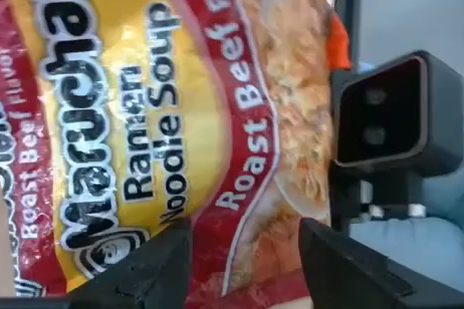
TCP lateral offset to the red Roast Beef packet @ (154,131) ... left by 2.7 centimeters
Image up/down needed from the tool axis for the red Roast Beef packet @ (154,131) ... up
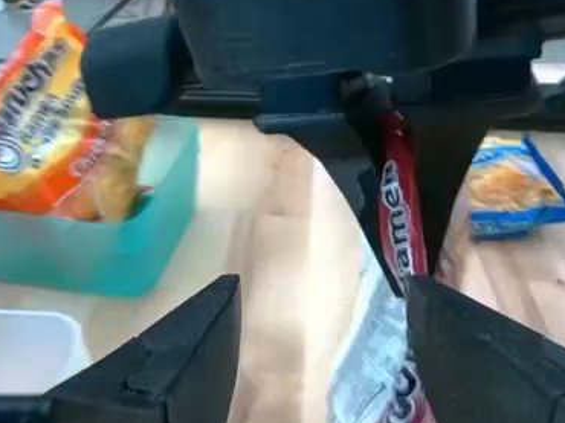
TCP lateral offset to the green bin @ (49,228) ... left by 13.9 centimeters
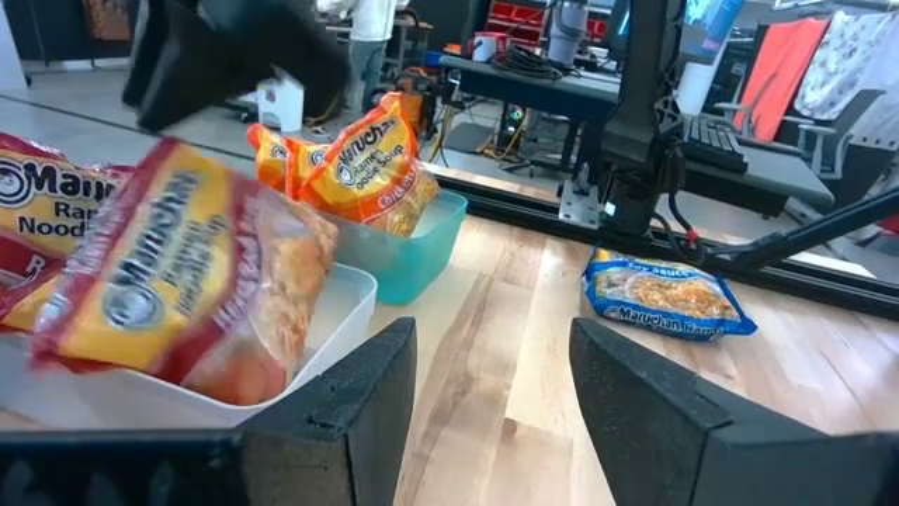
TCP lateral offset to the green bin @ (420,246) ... left by 3.7 centimeters
